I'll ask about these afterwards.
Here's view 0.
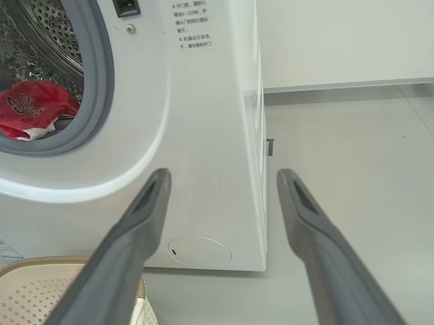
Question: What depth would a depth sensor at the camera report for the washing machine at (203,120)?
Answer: 27.1 centimetres.

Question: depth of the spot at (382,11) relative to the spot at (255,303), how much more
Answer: 22.1 centimetres.

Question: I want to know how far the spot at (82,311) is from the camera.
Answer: 5.6 centimetres.

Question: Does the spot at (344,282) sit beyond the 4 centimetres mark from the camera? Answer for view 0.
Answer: Yes.

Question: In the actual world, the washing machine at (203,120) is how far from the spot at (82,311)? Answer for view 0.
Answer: 22.8 centimetres.

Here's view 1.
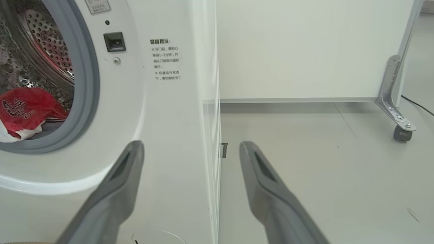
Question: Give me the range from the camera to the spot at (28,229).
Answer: 42.9 centimetres.

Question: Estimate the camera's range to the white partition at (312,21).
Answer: 76.9 centimetres.

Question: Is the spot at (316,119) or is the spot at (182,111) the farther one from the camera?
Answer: The spot at (316,119).

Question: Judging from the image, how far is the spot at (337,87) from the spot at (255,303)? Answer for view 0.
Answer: 67.8 centimetres.

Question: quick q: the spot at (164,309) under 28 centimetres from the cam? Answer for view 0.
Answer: No.

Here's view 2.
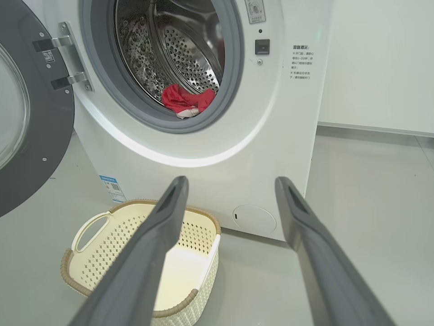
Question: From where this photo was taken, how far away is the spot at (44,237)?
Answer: 63.4 centimetres.

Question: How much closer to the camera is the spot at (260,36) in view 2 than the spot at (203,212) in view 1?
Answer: 6.9 centimetres.

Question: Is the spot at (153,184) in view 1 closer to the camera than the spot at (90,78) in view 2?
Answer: Yes.

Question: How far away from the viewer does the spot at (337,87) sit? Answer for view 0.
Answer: 83.8 centimetres.

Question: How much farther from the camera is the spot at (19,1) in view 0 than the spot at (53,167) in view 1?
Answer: 17.4 centimetres.

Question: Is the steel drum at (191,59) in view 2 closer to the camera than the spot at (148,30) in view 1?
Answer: No.

